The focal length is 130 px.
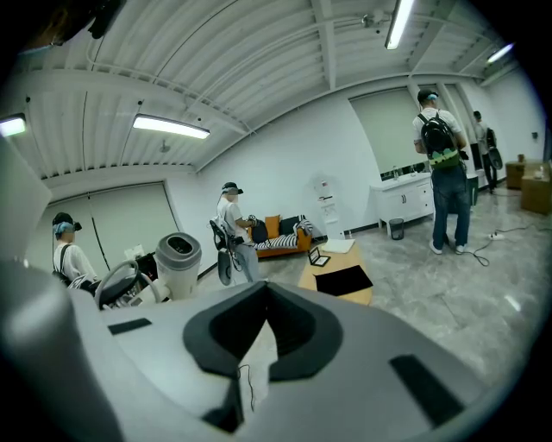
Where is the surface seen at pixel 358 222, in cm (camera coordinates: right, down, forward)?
(167.9, 4.8, 219.5)

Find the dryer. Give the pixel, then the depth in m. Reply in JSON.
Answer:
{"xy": [179, 260], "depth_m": 0.140}

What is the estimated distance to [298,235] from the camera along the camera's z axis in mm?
2047

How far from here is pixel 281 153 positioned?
2417mm

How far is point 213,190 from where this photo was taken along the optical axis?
10.773 ft

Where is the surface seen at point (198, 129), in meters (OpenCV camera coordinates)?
(-1.031, -1.319, 1.532)

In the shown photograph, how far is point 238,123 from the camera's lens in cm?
218.0

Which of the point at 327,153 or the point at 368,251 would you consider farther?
the point at 327,153

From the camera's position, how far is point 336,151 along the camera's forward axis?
2033 mm

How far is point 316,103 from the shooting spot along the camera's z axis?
74.69 inches

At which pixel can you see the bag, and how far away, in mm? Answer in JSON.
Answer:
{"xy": [342, 280], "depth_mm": 753}

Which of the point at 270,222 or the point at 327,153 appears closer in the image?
the point at 327,153

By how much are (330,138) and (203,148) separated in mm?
2715

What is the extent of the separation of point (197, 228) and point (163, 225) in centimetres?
83.4

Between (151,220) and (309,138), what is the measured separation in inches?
140.63

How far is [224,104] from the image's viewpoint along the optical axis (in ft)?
5.27

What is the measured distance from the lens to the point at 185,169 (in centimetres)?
294.3

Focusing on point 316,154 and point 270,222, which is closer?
point 316,154

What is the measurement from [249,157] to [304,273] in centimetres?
257.0
